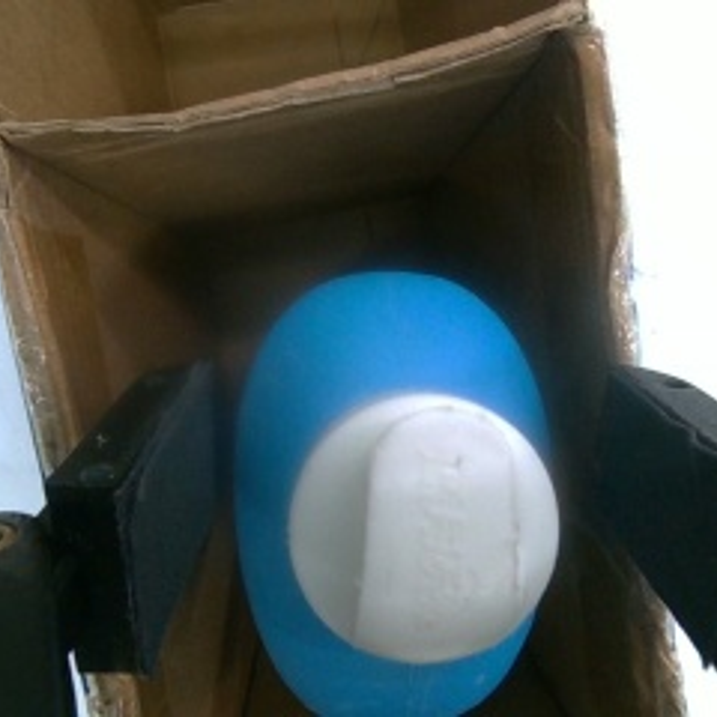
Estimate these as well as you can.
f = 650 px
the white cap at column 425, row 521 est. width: 2.6 cm
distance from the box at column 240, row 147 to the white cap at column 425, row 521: 8.8 cm
